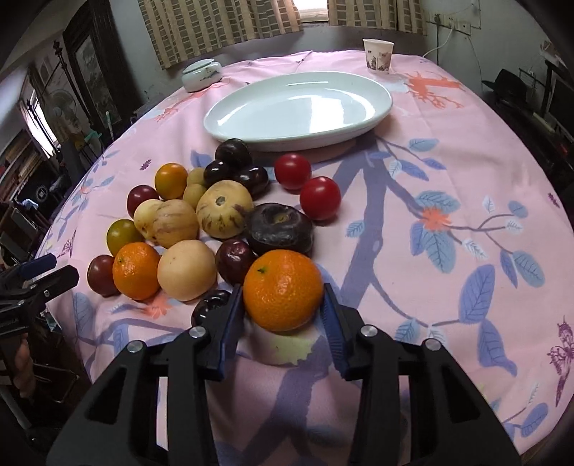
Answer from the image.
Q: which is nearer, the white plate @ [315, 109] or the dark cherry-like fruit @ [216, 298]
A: dark cherry-like fruit
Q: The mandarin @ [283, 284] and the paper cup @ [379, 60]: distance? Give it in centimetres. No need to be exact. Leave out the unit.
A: 52
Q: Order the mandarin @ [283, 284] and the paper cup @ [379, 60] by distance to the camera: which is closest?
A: mandarin
